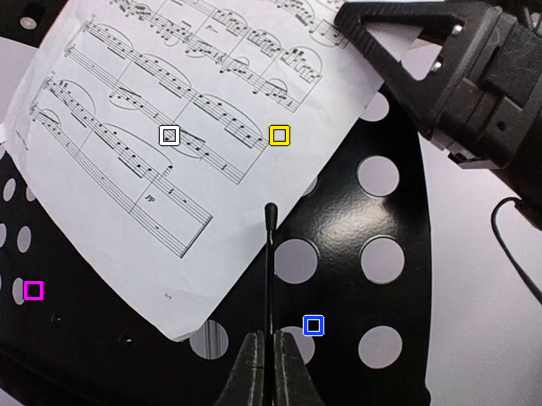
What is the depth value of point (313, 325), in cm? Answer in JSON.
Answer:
{"estimate_cm": 14.9}
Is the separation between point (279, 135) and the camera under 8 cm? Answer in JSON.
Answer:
{"estimate": false}
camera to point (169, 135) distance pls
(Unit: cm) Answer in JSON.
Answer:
{"estimate_cm": 16.2}
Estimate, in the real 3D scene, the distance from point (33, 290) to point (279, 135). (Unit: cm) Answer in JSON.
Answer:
{"estimate_cm": 22.1}
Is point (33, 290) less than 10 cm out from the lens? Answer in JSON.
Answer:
{"estimate": false}
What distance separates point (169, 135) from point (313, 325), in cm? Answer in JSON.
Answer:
{"estimate_cm": 13.7}
